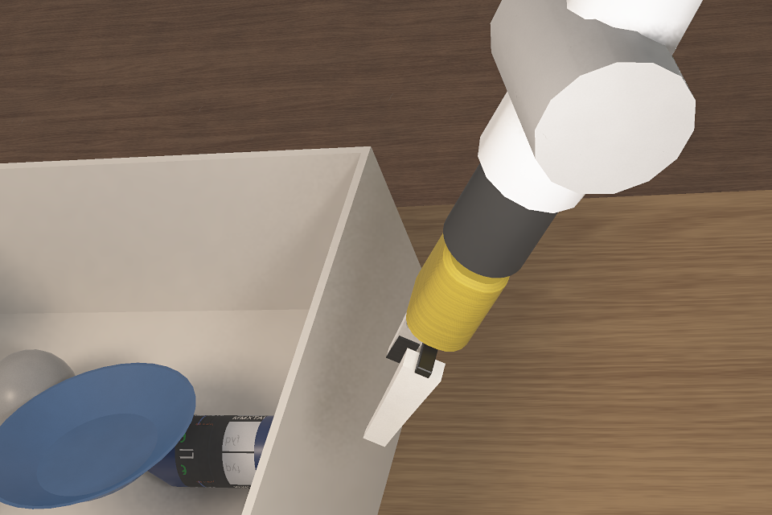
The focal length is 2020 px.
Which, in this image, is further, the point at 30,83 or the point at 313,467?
the point at 30,83

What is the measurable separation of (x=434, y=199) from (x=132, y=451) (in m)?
1.474

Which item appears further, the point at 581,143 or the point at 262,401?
the point at 262,401

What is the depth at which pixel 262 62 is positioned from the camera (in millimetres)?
3197

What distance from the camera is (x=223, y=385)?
153.8 centimetres

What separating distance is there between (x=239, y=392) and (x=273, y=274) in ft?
0.307

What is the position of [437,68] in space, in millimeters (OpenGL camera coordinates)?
(79, 286, -3061)

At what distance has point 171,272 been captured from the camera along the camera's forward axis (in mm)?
1571

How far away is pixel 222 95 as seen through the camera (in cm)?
317.0

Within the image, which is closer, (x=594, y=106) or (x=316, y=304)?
(x=594, y=106)

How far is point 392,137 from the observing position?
298.5 cm

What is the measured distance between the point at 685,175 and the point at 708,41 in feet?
0.882

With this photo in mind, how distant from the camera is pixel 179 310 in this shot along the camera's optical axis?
1606mm

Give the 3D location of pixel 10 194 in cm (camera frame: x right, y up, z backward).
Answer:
(-28.7, 4.8, -154.3)

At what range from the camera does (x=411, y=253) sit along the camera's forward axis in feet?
4.878

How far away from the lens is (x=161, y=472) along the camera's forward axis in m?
1.450

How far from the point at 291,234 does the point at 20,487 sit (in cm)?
27.1

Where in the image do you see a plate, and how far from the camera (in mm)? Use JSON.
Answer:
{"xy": [92, 434], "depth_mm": 1465}
